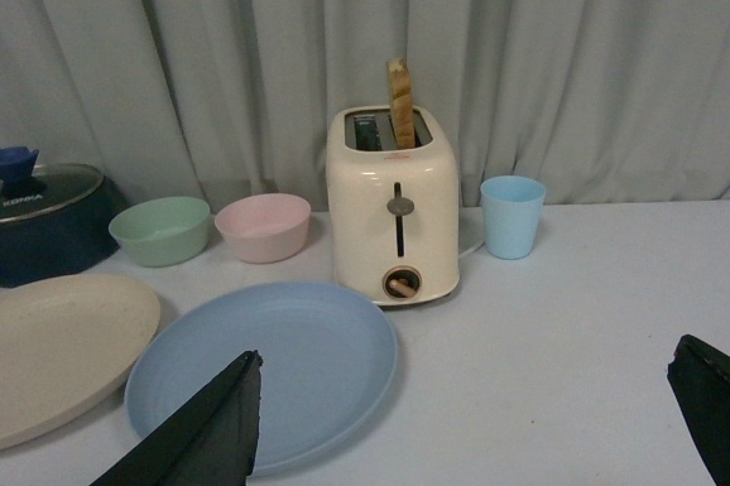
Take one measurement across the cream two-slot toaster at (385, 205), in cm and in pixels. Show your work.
Actual size ≈ 12.6 cm
Edges: (329, 206), (458, 204)
Size in the image = √((458 − 329)² + (206 − 204)²) = 129 px
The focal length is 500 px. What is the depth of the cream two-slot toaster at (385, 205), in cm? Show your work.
Distance = focal length × actual size ÷ size in the image = 500 × 12.6 ÷ 129 = 48.8 cm
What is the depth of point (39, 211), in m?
0.55
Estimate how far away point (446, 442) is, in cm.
39.1
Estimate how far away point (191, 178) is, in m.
0.68
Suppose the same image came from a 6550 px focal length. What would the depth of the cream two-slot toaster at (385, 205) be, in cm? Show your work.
Distance = focal length × actual size ÷ size in the image = 6550 × 12.6 ÷ 129 = 639.8 cm
